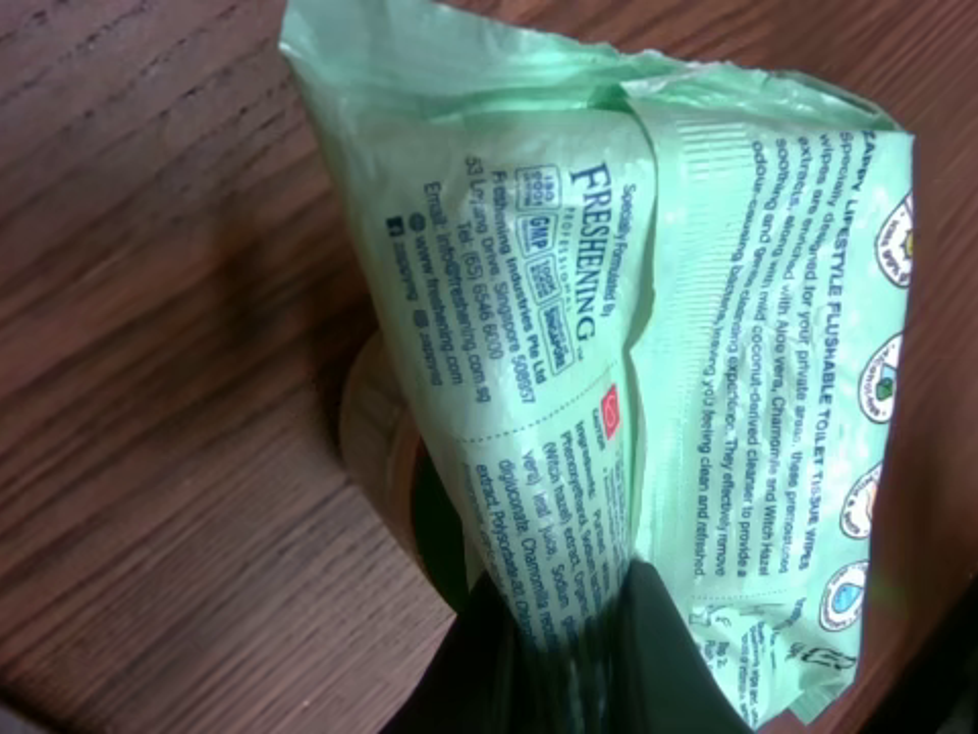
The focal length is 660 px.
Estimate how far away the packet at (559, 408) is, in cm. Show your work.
Physical size ≈ 6.7 cm
Endpoints: (525, 636), (614, 50)
Size in pixels = sqrt((614 - 525)^2 + (636 - 50)^2) = 593 px
Depth = focal length * physical size / size in pixels = 660 * 6.7 / 593 = 7.5 cm
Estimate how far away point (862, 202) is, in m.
0.08
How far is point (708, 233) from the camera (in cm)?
7.5
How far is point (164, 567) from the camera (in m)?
0.15
